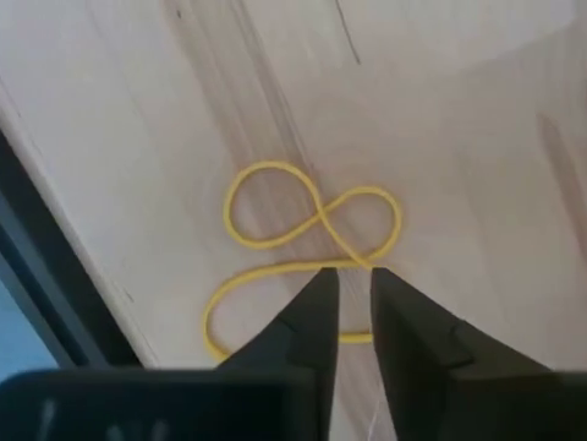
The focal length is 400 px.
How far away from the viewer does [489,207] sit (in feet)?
0.43

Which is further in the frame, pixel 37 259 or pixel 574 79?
pixel 37 259

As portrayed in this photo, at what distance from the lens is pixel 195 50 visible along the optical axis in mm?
125

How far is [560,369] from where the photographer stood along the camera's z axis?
0.476 feet

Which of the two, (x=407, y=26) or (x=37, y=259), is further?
(x=37, y=259)

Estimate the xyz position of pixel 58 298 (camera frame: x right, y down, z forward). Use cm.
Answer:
(-8.6, 2.8, 15.0)

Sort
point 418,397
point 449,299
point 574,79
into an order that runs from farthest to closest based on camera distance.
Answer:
point 449,299 → point 574,79 → point 418,397

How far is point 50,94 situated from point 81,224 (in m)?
0.04

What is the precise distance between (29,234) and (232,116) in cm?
8.4

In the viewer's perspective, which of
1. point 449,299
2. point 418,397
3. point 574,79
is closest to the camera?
point 418,397

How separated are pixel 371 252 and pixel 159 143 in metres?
0.08

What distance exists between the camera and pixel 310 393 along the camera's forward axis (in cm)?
4.3

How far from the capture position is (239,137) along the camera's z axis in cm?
13.1

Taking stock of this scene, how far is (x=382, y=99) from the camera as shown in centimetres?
12.4

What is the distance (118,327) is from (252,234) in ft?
0.21

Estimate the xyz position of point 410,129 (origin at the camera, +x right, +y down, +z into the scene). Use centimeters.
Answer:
(3.8, -3.0, 12.6)

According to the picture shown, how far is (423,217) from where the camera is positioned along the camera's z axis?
0.13 m

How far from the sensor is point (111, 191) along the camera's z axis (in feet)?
0.46

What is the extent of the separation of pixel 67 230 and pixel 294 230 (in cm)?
8.1

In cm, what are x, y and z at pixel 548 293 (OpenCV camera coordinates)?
(9.3, 2.6, 13.8)

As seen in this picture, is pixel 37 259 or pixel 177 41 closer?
pixel 177 41

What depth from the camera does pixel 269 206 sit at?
0.14 m

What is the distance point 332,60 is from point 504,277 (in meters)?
0.10
